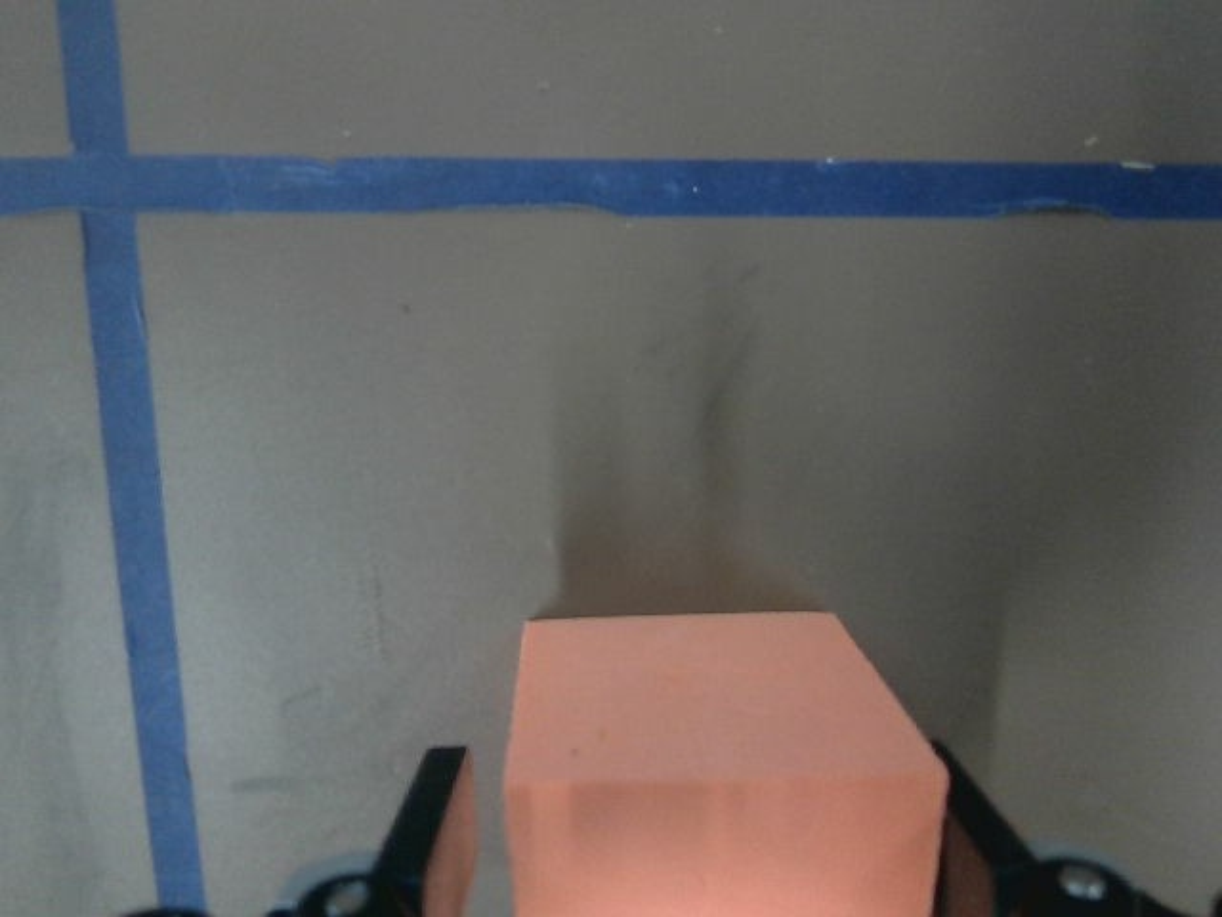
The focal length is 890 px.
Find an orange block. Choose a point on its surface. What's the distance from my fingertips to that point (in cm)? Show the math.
Where the fingertips would meet: pixel (681, 780), depth: about 16.0 cm
Orange block: pixel (726, 767), depth: about 12.2 cm
Ahead = object depth - fingertip depth = 12.2 - 16.0 = -3.8 cm
Right of the fingertips: about 0.3 cm
Down from the fingertips: about -1.6 cm
Distance = sqrt(ahead^2 + right^2 + down^2) = sqrt((-3.8)^2 + 0.3^2 + (-1.6)^2) = 4.1 cm
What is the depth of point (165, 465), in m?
0.168
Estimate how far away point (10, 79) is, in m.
0.152
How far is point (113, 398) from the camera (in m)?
0.165
